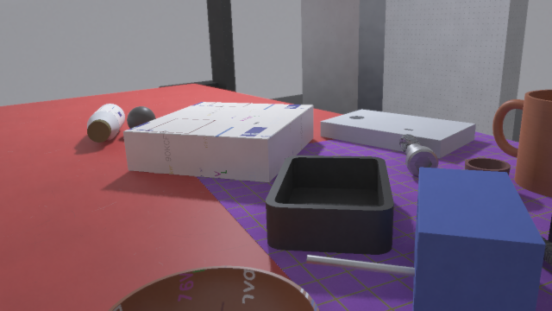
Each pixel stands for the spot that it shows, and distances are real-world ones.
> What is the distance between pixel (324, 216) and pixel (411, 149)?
21.0 cm
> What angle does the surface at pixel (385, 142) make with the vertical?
0°
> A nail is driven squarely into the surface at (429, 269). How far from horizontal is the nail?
0°
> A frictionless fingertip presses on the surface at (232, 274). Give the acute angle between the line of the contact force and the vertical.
84°
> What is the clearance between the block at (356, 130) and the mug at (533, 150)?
5.6 cm
